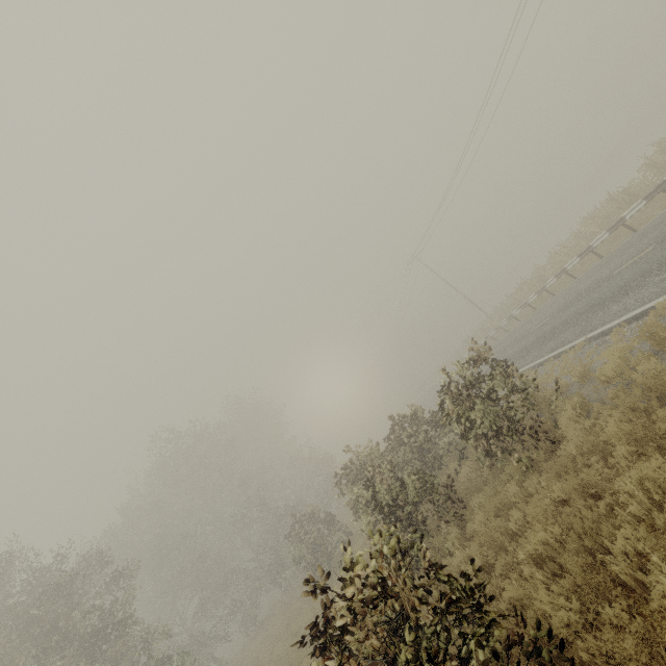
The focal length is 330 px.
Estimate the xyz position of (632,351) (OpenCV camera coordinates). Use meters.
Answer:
(7.07, 0.43, 7.87)

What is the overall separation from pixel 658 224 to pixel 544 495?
1186cm

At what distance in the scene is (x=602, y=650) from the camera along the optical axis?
356cm

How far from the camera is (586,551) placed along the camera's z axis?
15.9 ft

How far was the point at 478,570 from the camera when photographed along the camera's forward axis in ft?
14.0

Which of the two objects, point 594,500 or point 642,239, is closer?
point 594,500

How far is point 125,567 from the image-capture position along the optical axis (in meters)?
14.5

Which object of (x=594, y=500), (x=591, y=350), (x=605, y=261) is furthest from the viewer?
(x=605, y=261)

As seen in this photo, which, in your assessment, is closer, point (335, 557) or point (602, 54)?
point (335, 557)

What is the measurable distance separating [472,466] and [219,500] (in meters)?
28.2

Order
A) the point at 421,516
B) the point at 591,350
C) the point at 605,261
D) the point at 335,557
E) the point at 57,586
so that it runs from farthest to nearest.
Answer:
the point at 335,557 → the point at 605,261 → the point at 57,586 → the point at 591,350 → the point at 421,516

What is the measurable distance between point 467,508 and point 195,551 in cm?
2299

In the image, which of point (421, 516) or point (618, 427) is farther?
point (421, 516)

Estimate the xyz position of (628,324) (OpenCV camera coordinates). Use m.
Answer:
(7.91, -0.24, 8.93)

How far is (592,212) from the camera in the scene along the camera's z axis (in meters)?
21.1

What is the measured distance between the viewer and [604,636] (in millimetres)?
3533

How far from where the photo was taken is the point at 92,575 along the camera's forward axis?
14266 mm

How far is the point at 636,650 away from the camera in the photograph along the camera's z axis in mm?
3164

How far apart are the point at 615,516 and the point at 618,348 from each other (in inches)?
156

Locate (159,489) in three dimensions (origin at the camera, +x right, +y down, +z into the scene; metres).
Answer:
(-14.11, 12.75, 27.11)

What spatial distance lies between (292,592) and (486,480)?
20.9 m
